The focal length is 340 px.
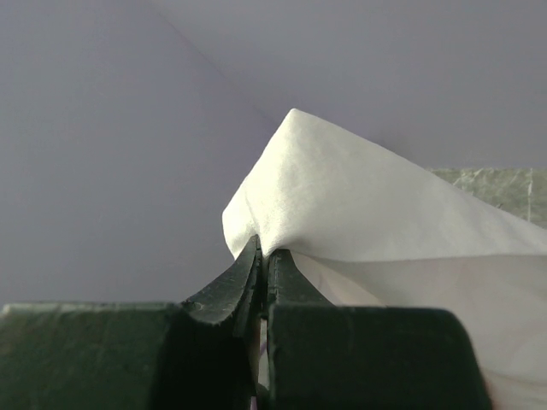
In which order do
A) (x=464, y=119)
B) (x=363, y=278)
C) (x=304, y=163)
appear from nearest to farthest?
(x=304, y=163), (x=363, y=278), (x=464, y=119)

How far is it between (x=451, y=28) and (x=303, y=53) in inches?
10.76

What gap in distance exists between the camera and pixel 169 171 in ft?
2.57

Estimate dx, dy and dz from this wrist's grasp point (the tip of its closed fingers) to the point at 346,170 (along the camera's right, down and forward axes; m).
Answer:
(0.038, -0.035, 0.018)

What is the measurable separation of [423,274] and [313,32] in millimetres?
528

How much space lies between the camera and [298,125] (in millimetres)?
165

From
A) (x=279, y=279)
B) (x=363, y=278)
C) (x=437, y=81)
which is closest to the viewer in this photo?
(x=279, y=279)

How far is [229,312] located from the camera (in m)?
0.07

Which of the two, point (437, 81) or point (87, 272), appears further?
point (87, 272)

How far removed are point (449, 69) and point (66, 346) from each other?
0.63 metres

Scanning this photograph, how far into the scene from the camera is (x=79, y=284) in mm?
677

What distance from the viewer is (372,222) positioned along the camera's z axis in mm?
173

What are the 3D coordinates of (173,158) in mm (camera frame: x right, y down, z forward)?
(-251, -105, 786)

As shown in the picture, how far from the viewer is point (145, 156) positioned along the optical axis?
746mm

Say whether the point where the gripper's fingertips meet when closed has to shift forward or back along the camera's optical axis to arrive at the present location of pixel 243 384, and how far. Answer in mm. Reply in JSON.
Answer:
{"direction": "back", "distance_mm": 80}

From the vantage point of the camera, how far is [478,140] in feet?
2.11

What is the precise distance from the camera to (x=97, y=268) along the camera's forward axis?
2.284ft

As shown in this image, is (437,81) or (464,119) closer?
(437,81)

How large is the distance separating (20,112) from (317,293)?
715 mm

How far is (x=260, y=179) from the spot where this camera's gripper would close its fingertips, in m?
0.03

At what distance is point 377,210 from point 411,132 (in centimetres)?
60.9

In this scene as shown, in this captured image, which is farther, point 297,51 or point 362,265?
point 297,51

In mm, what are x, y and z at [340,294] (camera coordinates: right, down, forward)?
(30, 45, 167)

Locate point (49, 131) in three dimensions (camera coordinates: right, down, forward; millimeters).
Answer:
(-433, -135, 622)

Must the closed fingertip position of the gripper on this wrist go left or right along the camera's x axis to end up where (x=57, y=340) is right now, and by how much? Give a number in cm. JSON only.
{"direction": "left", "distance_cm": 1.6}

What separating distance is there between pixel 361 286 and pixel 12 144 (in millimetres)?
673

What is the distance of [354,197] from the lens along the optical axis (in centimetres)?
16.7
